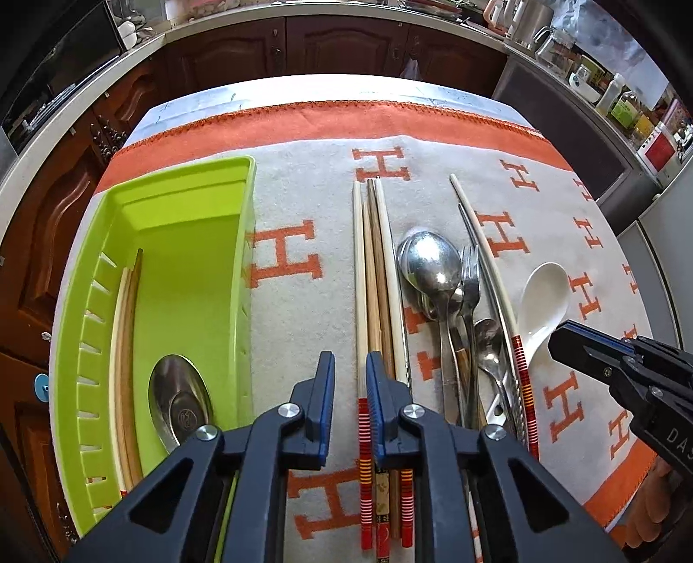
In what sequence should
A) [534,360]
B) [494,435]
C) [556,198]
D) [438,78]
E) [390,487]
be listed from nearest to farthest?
[494,435], [390,487], [534,360], [556,198], [438,78]

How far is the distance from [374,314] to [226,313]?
85 millimetres

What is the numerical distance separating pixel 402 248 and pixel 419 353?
69mm

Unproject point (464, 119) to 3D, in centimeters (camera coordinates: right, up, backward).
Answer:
(15.9, 23.2, -27.1)

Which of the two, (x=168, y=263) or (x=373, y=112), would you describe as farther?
(x=373, y=112)

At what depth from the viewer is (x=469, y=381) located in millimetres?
134

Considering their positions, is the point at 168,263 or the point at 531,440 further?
the point at 168,263

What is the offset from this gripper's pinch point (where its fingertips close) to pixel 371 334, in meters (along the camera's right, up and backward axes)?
(0.015, 0.013, -0.013)

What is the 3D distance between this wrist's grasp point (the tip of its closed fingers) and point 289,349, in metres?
0.032

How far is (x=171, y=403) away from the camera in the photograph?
109 millimetres

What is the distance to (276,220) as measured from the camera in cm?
17.3

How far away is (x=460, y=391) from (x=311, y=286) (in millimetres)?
106

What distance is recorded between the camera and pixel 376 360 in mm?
113

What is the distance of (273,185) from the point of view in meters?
0.185

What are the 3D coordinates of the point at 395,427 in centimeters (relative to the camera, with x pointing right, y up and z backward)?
(1.6, -4.2, -7.6)

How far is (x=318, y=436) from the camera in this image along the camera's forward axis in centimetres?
7.3

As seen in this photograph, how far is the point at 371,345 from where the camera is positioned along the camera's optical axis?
14.1 centimetres

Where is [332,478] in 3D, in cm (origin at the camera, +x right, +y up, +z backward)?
(-0.7, -9.5, -11.3)

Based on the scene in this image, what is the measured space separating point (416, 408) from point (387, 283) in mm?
86

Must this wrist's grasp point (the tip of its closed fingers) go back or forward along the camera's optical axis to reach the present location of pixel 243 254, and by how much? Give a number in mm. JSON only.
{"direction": "back", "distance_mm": 18}

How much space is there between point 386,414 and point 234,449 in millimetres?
49

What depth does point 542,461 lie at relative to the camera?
11.7cm

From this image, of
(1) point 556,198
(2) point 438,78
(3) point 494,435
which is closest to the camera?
(3) point 494,435

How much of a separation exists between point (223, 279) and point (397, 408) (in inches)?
4.87

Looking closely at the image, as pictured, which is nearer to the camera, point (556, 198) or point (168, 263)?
point (168, 263)

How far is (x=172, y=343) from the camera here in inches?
5.15

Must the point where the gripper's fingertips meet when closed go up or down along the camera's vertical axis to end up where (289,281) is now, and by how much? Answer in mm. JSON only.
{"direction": "up", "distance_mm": 42}
